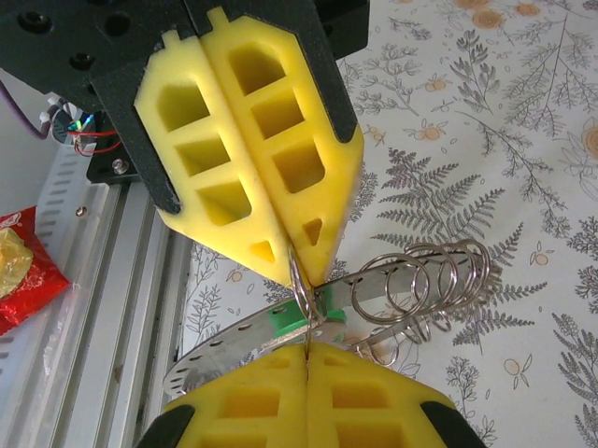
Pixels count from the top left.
1. What's the camera depth reading for the spot at (205,317) in mm? Reply in plain English.
250 millimetres from the camera.
2. The spot at (48,86) nearer to the lens than the spot at (216,381)? Write 1 for yes and 0 for no.
0
3. Tell me how far into the scene the spot at (436,194) sits, measured from the camera. In mm, please. Reply in plain English.
It's 269 millimetres away.
4. So how far away from us is the spot at (225,253) in this picture in mm? Reply in plain English.
89 millimetres.
5. Compute the norm of the vector from the spot at (48,86) to the spot at (216,381). In mm, please. Reply in plain English.
About 88 millimetres, straight-line.
